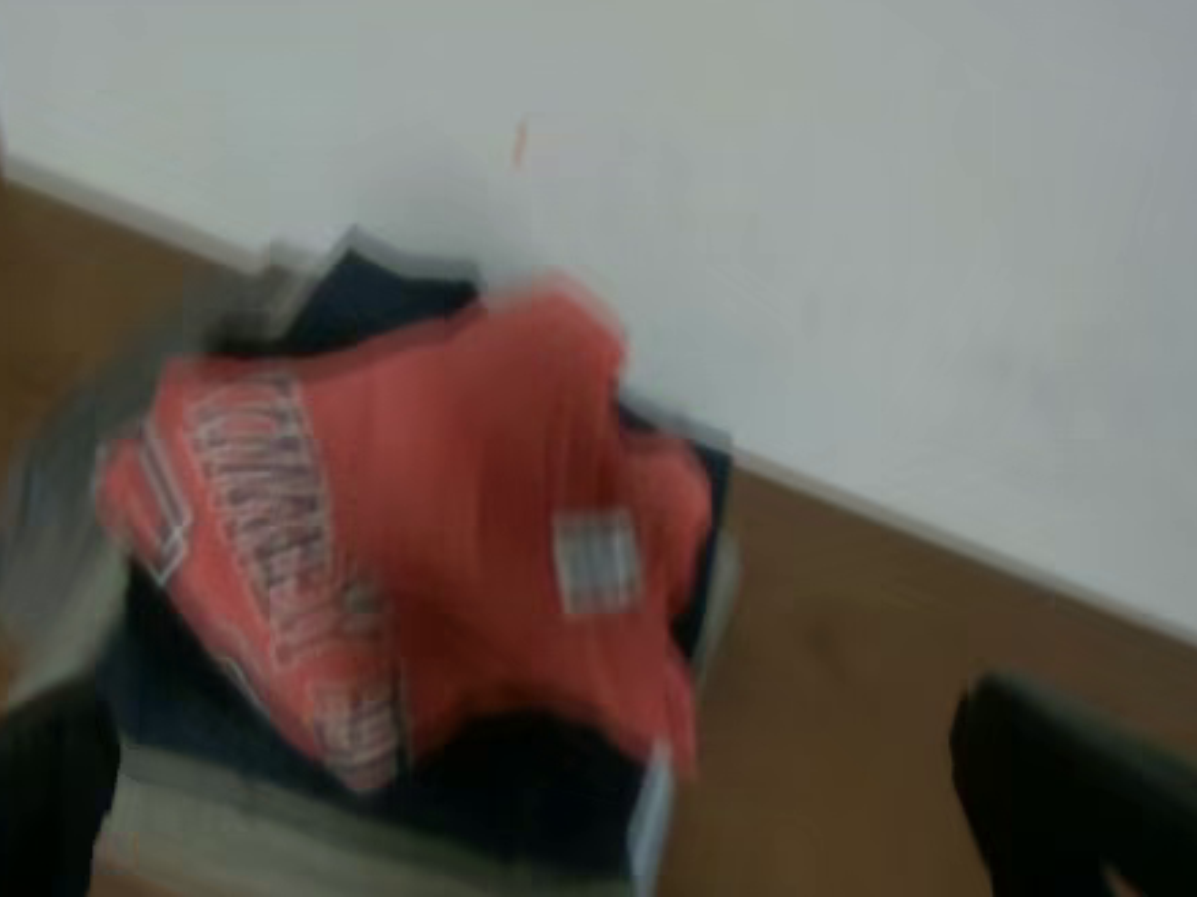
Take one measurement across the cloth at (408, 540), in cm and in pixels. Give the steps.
True span ≈ 23.7 cm
Opposite edges: (146, 559), (710, 520)
Span in pixels = √((710 − 146)² + (559 − 520)²) = 565 px
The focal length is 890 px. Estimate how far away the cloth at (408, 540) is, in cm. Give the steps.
Depth = focal length × true span / span in pixels = 890 × 23.7 / 565 = 37.3 cm
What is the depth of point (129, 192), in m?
0.593
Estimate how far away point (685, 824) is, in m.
0.437
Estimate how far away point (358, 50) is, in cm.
46.1
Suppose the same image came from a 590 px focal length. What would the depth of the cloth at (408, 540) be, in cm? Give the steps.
Depth = focal length × true span / span in pixels = 590 × 23.7 / 565 = 24.7 cm
